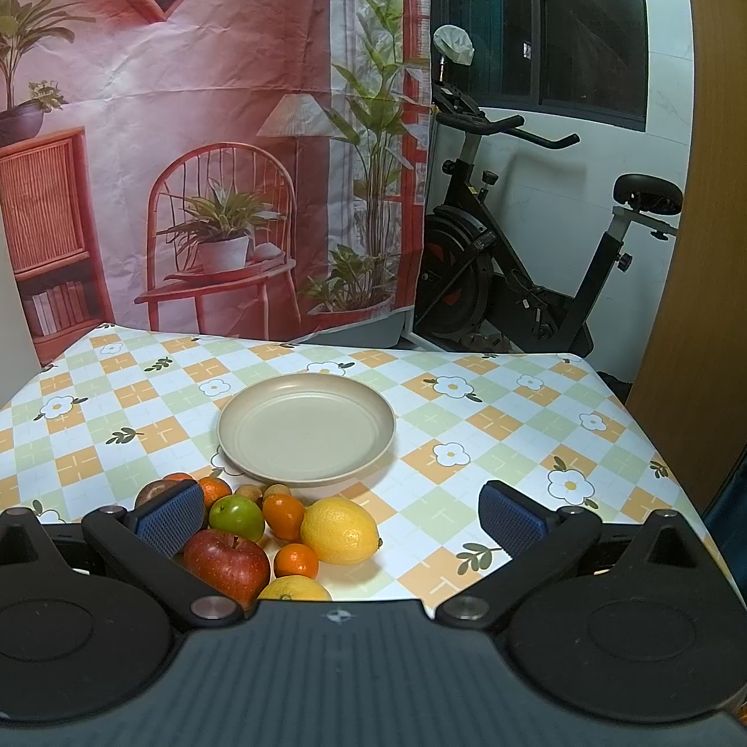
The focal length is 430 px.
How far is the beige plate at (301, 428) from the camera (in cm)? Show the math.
Actual size ≈ 19.4 cm
Edge pixels: (217, 429), (394, 429)
Size in the image = 394 - 217 = 177 px
Depth = focal length * actual size / size in the image = 430 * 19.4 / 177 = 47.1 cm
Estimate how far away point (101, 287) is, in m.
0.876
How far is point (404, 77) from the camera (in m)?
1.080
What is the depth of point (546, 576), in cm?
6.1
